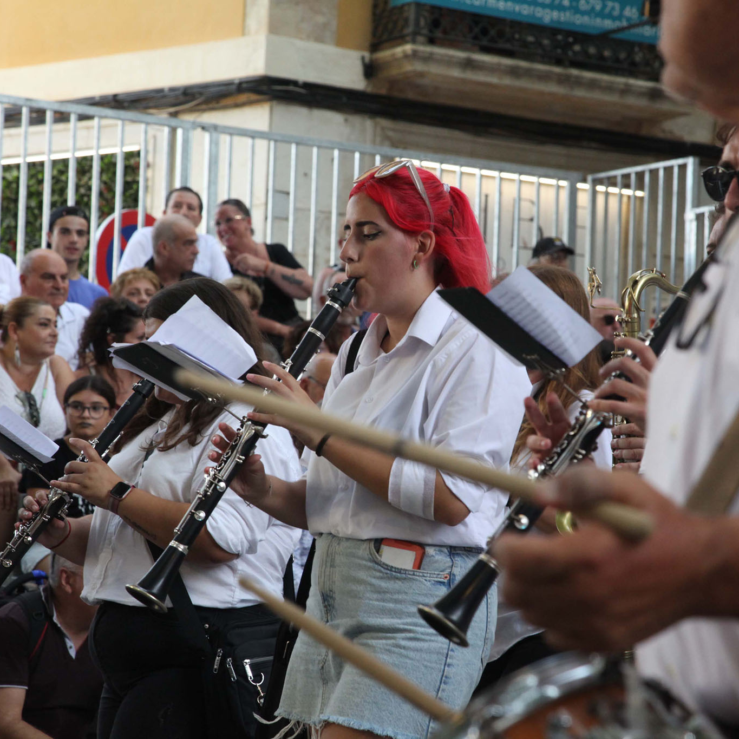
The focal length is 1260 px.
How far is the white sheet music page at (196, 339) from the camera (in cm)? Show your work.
Endpoints: (168, 316), (239, 382)
Real size ≈ 25.6 cm
Apparent size = √((239 - 168)² + (382 - 316)²) = 97 px
Distance = focal length × real size / apparent size = 1260 × 25.6 / 97 = 332.5 cm
